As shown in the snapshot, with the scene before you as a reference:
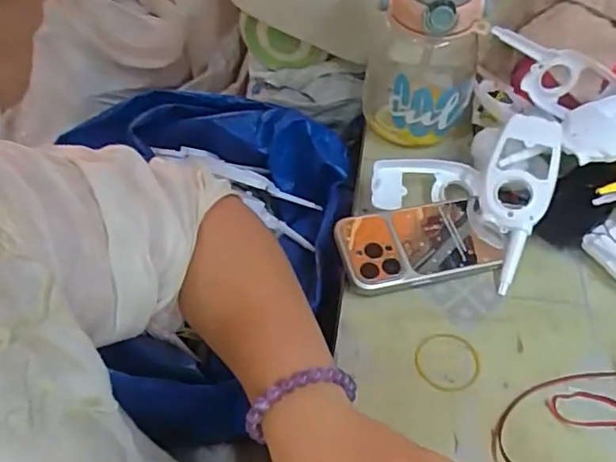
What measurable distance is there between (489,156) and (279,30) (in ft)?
1.221

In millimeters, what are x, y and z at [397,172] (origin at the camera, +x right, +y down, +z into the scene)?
(85, -56, 532)

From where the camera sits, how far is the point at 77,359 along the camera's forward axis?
0.267m

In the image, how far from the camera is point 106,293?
303mm

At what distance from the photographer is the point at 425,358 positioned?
424mm

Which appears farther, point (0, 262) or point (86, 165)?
point (86, 165)

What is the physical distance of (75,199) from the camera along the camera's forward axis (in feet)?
0.958

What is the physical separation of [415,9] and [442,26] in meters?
0.030

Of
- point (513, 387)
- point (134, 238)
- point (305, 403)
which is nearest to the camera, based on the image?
point (305, 403)

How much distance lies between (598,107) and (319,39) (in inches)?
13.93

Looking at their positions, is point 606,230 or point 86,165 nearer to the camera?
point 86,165

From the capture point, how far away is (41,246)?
252 millimetres

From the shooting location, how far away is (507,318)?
0.450 metres

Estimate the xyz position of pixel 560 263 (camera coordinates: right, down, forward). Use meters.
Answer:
(0.220, 0.028, 0.485)

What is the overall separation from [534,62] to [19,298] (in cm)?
48.3

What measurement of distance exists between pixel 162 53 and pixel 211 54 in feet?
0.304

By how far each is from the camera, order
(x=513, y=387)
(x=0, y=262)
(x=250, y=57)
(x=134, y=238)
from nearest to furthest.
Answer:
(x=0, y=262) < (x=134, y=238) < (x=513, y=387) < (x=250, y=57)

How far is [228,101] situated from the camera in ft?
2.200

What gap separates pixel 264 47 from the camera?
80.9cm

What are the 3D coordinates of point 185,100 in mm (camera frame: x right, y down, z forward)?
(-147, -158, 671)

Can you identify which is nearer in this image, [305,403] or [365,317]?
[305,403]

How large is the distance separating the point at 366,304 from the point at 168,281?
17.5 centimetres

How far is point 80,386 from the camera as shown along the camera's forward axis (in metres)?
0.276
